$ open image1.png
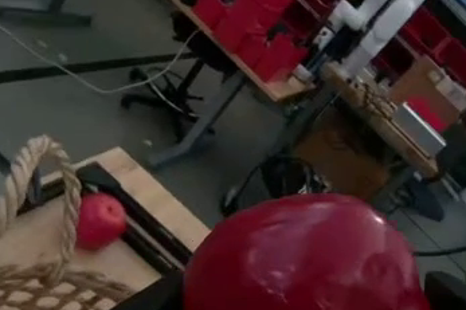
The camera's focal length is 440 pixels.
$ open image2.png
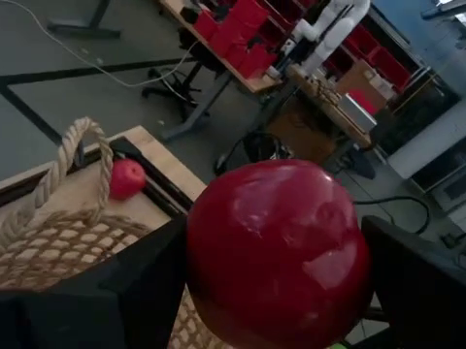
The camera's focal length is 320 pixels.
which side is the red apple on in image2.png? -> left
